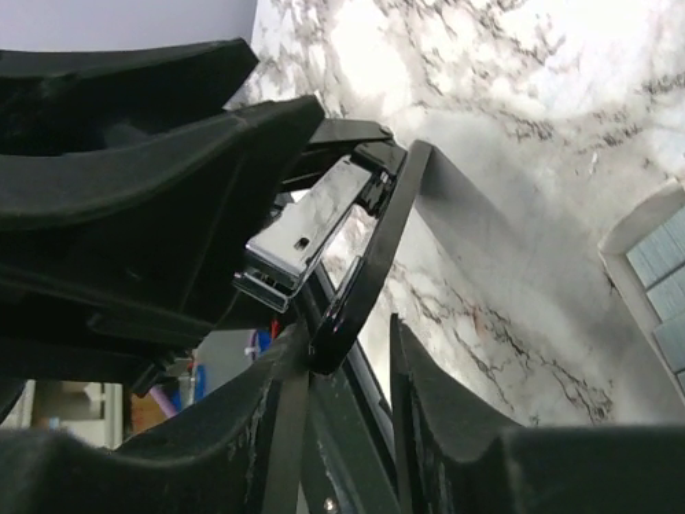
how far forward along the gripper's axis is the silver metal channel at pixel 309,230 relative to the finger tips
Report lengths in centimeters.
3
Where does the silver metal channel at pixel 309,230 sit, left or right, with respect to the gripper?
left
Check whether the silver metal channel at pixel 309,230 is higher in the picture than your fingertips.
yes
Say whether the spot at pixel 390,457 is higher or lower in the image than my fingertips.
lower
